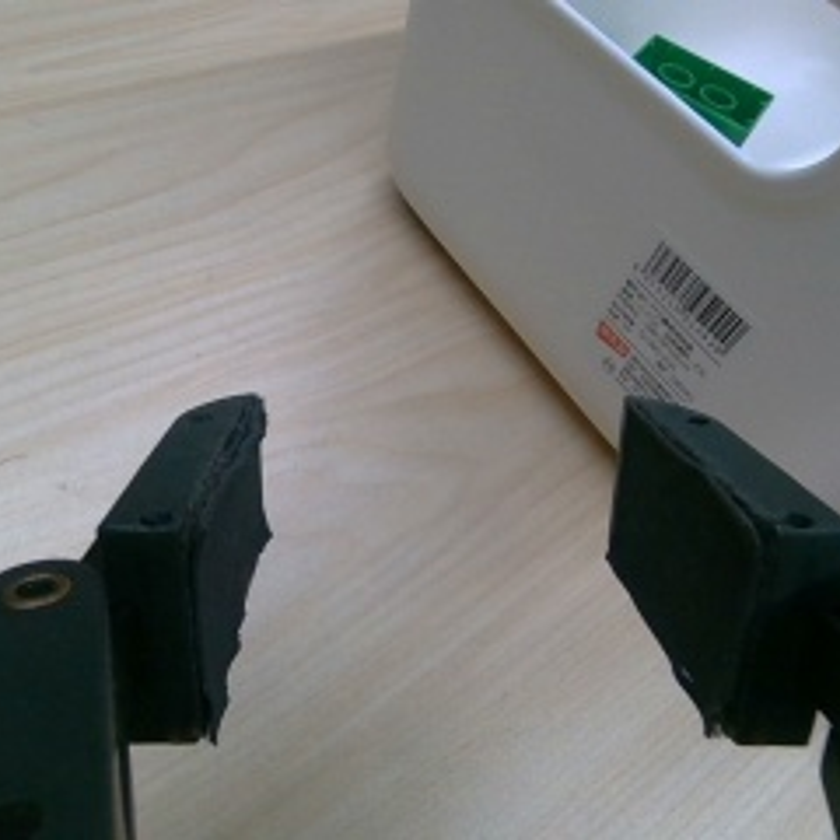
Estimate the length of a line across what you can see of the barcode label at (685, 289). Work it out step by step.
True span ≈ 2.4 cm
Edge pixels: (651, 256), (738, 342)
Span in pixels = √((738 - 651)² + (342 - 256)²) = 122 px
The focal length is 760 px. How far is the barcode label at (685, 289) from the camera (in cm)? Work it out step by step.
Distance from the camera = focal length × true span / span in pixels = 760 × 2.4 / 122 = 15.0 cm
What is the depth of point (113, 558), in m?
0.073
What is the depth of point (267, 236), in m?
0.220
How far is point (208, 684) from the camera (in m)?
0.077
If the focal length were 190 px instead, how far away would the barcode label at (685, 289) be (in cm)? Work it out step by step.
Distance from the camera = focal length × true span / span in pixels = 190 × 2.4 / 122 = 3.7 cm
